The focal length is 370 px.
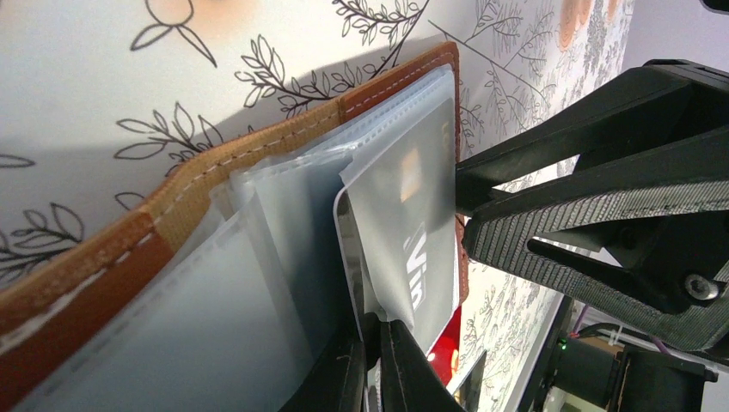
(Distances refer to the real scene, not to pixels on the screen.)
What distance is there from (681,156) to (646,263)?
39mm

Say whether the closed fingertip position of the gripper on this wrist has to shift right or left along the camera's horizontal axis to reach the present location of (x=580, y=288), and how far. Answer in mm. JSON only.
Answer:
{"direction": "right", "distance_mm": 60}

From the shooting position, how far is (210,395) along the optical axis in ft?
0.211

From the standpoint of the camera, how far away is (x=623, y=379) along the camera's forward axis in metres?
0.391

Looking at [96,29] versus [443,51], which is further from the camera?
[443,51]

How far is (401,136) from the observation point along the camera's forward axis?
0.087 meters

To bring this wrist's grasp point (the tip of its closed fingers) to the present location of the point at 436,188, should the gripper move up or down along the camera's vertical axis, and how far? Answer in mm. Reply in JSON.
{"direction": "up", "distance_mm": 39}

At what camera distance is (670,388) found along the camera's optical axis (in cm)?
35.7

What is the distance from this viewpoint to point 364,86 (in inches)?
3.32

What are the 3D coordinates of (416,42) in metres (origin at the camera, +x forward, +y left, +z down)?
(0.098, -0.013, -0.043)

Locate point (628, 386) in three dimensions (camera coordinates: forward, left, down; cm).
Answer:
(38.3, -27.4, 19.0)

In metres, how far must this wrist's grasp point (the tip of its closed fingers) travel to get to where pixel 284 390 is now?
0.025

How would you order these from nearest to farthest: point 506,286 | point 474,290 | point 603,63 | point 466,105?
point 466,105
point 474,290
point 506,286
point 603,63

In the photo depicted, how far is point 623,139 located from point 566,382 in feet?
1.334

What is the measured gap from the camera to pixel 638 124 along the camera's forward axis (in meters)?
0.113

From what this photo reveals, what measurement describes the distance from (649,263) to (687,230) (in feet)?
0.050

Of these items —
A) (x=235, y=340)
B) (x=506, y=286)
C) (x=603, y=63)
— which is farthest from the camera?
(x=603, y=63)

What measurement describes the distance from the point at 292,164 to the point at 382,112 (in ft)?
0.091

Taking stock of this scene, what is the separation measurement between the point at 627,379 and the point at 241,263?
1.548 ft

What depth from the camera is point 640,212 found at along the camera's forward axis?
0.090m

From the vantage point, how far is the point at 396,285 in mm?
96

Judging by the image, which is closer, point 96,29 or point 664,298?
point 96,29

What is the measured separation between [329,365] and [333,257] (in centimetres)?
2.3

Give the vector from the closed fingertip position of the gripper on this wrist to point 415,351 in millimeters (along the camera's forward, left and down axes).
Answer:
(-23, -8, -6)

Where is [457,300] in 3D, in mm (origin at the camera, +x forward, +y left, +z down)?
(149, -37, 39)

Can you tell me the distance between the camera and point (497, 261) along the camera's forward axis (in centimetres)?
10.3
